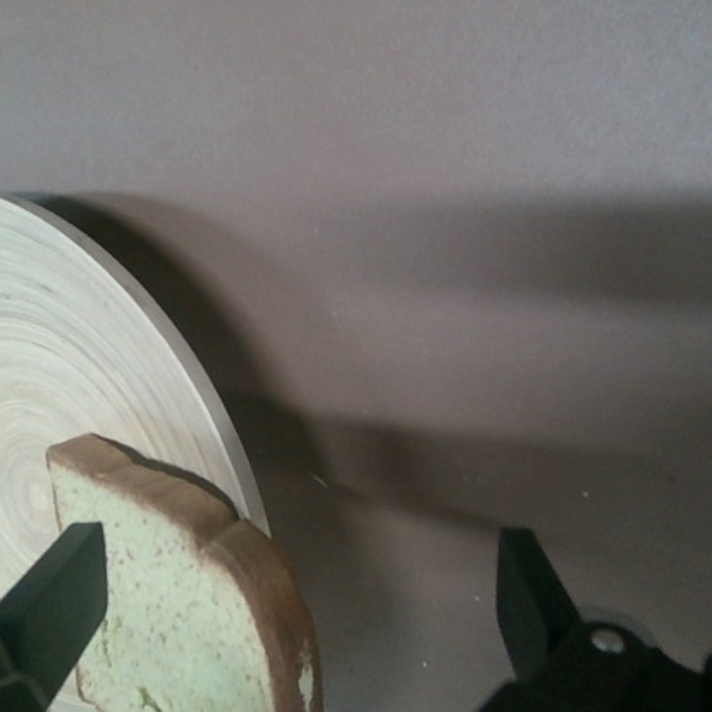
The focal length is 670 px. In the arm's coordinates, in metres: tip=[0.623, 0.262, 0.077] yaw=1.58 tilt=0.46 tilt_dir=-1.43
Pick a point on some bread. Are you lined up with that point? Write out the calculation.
Bread: pixel (207, 625)
Where the gripper would land: (421, 433)
Offset right in the picture ≈ -0.047 m
Offset up in the picture ≈ -0.049 m
Picture right, in the arm's axes = (cos(yaw), sin(yaw)) = (cos(1.58), sin(1.58)) = (-0.009, 1.000)
Picture up, in the arm's axes = (-sin(yaw), cos(yaw)) = (-1.000, -0.009)
Move = offset right × picture right + offset up × picture up = -0.047 × (-0.009, 1.000) + (-0.049) × (-1.000, -0.009) = (0.049, -0.047) m
New position = tip + move = (0.623, 0.262) + (0.049, -0.047) = (0.672, 0.215) m
Distance to move = √(0.049² + (-0.047)²) = 0.068 m
Lined up (within 0.02 m)? 0.068 ≥ 0.02, so no
